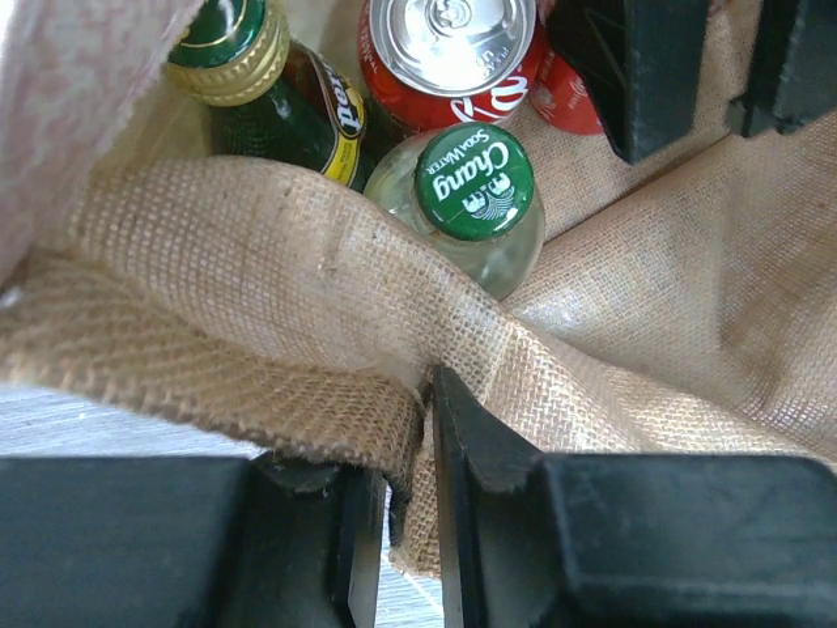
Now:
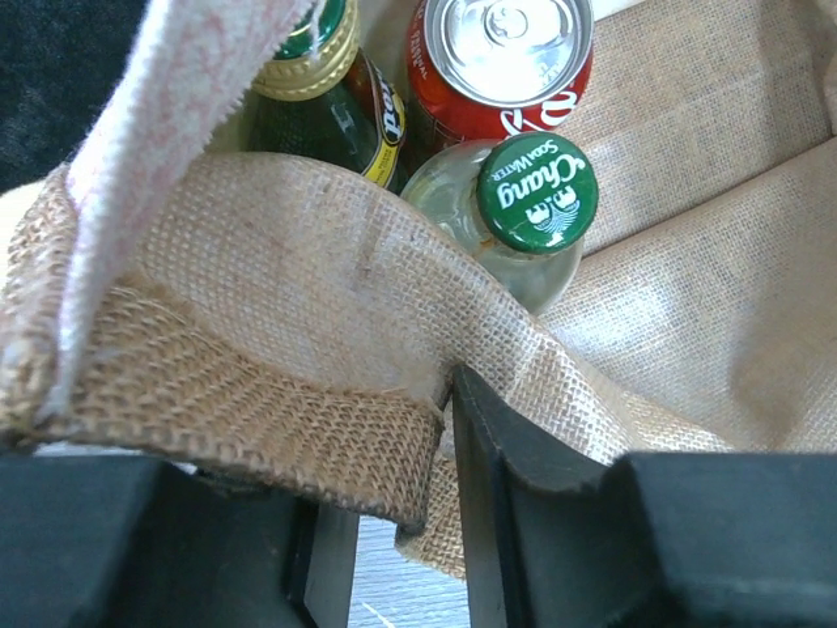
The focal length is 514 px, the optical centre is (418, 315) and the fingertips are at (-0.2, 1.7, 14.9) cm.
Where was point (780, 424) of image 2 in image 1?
[770, 375]
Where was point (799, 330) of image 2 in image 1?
[783, 280]
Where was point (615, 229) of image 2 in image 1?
[596, 199]
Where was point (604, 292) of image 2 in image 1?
[589, 262]
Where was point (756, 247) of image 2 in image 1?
[737, 203]
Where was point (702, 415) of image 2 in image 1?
[696, 374]
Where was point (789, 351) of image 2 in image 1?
[774, 302]
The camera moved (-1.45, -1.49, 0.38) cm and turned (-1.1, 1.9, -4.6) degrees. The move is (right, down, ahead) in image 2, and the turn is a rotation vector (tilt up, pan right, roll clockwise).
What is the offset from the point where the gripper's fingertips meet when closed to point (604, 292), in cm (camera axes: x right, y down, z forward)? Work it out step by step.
Match in image 1: (589, 262)
Lens distortion: small
With the camera's turn undone = (589, 262) rotated by (1.1, -1.9, 4.6) degrees = (575, 266)
Disparity in x = 575 - 604 = -29 px
Pixels from centre = 575 - 418 = 157 px
Depth = (focal length × move right - pixels from centre × move ahead) / disparity = (514 × (-1.45) - 157 × 0.38) / (-29) = (-745.3 - 59.66) / (-29) = -804.96 / (-29) = 27.8 cm
Right of the camera = (x - centre x) × depth / focal length = (604 - 418) × 27.8 / 514 = 10.1 cm
Down from the camera = (y - centre y) × depth / focal length = (292 - 315) × 27.8 / 514 = -1.2 cm
From the fingertips = (right, down, depth) - fingertips = (10.1, -1.2, 27.8) - (-0.2, 1.7, 14.9) = (10.3, -2.9, 12.9) cm
Between the fingers? no
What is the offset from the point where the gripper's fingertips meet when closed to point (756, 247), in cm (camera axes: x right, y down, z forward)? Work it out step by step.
Match in image 1: (737, 203)
Lens distortion: small
With the camera's turn undone = (737, 203) rotated by (1.1, -1.9, 4.6) degrees = (723, 220)
Disparity in x = 723 - 756 = -33 px
Pixels from centre = 723 - 418 = 305 px
Depth = (focal length × move right - pixels from centre × move ahead) / disparity = (514 × (-1.45) - 305 × 0.38) / (-33) = (-745.3 - 115.9) / (-33) = -861.2 / (-33) = 26.1 cm
Right of the camera ≈ 17.4 cm
Down from the camera ≈ -3.5 cm
From the fingertips = (right, down, depth) - fingertips = (17.4, -3.5, 26.1) - (-0.2, 1.7, 14.9) = (17.6, -5.2, 11.2) cm
Between the fingers? no
